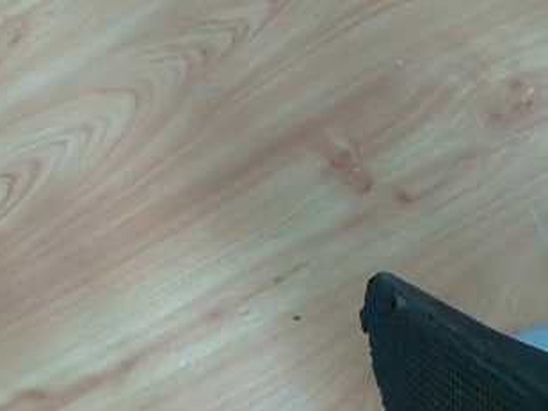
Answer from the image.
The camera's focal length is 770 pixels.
does the camera sit more than 80 cm from the spot at pixel (417, 257)
Answer: no
Please tell me the depth of the spot at pixel (173, 104) as seen from the camera. Give it in cm. Just the number.
Answer: 42.0
Tell me how far it is between the spot at pixel (173, 104) and the spot at pixel (100, 351). Give it in cm. Just the number.
Answer: 14.2
Give me the direct distance from the spot at pixel (515, 244) to the spot at pixel (358, 134). Give it in cm. Just the number.
Answer: 9.3
the depth at the spot at pixel (515, 244), in cm? Just the number.
Answer: 40.4
